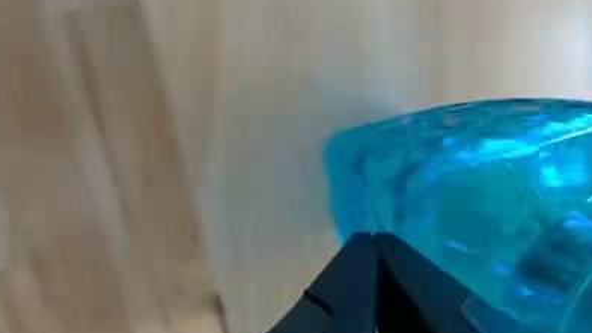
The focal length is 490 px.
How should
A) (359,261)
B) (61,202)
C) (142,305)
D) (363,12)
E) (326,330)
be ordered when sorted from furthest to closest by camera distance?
(142,305) → (61,202) → (363,12) → (359,261) → (326,330)

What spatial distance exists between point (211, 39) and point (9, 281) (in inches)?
5.42

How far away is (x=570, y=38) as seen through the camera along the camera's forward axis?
0.212 meters

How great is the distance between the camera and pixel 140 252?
0.748 feet

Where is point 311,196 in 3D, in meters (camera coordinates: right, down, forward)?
(0.006, 0.012, 0.196)

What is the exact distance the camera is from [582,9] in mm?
210

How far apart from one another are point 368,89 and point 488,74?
0.185 feet

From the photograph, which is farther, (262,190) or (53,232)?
(53,232)

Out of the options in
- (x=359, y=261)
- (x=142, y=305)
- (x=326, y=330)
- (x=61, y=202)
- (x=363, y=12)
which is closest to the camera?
(x=326, y=330)

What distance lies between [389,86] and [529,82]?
2.72 inches

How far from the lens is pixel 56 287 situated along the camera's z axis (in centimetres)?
22.1

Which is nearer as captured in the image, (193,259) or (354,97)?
(354,97)

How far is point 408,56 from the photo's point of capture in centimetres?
19.3

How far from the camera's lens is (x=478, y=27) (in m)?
0.198

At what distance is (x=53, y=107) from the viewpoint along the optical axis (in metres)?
0.205

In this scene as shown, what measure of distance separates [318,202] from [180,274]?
0.272ft

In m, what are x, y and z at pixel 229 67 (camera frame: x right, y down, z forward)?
(-0.023, -0.035, 0.176)

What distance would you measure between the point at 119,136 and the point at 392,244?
154 mm

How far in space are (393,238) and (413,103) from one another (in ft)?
0.364

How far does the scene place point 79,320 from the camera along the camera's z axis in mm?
228

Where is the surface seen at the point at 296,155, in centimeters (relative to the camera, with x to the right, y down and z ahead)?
(0.0, -0.4, 19.0)

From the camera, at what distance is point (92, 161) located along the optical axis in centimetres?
21.3

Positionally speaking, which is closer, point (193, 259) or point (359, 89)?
point (359, 89)
